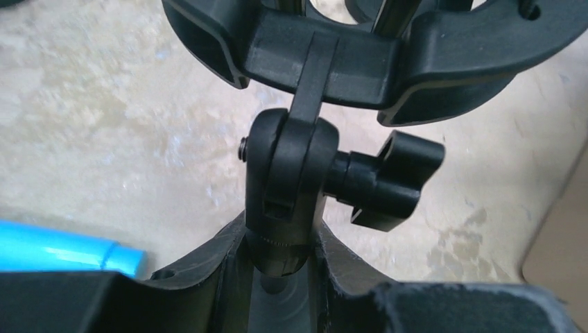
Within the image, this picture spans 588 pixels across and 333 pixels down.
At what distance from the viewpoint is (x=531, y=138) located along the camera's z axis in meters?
0.354

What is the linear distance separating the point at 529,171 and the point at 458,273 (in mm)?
161

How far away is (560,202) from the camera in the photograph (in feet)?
0.992

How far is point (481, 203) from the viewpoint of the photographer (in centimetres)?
30.5

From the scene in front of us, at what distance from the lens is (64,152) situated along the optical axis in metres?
0.240

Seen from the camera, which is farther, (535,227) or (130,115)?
(535,227)

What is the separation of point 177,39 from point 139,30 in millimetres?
38

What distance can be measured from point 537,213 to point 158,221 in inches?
14.77

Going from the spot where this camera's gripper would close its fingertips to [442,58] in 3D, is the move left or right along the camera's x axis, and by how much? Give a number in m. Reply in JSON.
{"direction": "right", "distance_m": 0.034}

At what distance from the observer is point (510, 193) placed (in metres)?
0.318

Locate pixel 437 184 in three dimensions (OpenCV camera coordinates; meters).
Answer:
(0.142, 0.015, 0.303)

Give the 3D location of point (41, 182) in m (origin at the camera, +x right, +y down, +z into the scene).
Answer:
(-0.200, 0.011, 0.228)

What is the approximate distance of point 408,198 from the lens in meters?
0.061

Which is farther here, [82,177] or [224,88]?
[224,88]

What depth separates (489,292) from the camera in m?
0.033

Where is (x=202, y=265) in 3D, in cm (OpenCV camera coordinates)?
(-2.6, 2.6, 8.0)

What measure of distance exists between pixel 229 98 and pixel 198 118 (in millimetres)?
37

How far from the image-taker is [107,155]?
9.68 inches

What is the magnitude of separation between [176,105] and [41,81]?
0.114 meters

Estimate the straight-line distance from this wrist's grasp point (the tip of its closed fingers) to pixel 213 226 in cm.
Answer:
11.5

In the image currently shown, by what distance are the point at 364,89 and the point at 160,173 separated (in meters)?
0.224

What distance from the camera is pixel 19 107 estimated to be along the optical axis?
0.805ft

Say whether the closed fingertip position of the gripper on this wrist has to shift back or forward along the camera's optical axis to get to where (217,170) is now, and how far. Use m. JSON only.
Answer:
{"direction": "forward", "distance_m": 0.112}

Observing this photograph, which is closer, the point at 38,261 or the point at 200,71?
the point at 38,261

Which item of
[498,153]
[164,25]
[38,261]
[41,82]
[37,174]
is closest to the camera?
[38,261]

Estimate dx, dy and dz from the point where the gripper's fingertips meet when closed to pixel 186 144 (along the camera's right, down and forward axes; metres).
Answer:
(-0.091, -0.046, 0.115)

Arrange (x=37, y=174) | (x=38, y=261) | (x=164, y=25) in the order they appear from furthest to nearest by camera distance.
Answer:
(x=164, y=25)
(x=37, y=174)
(x=38, y=261)
